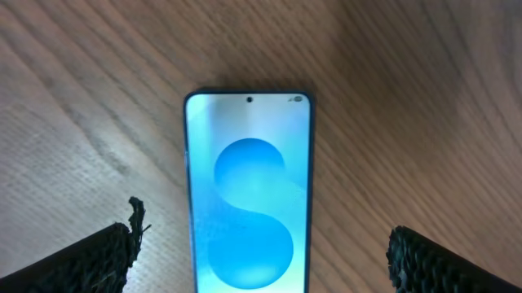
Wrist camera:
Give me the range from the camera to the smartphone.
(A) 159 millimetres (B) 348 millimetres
(A) 159 millimetres
